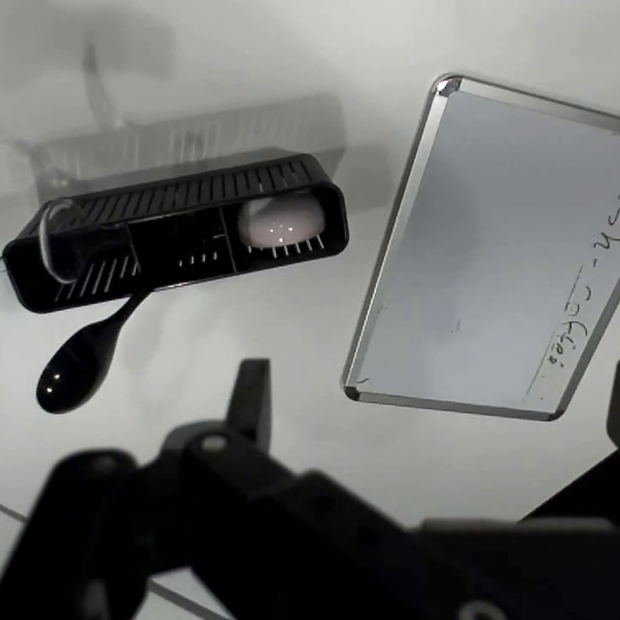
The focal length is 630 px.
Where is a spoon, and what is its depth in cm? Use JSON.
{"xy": [76, 366], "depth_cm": 43.3}
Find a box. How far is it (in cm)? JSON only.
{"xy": [194, 191], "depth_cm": 52.3}
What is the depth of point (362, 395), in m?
0.732
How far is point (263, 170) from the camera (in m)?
0.552
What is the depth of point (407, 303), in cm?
68.5
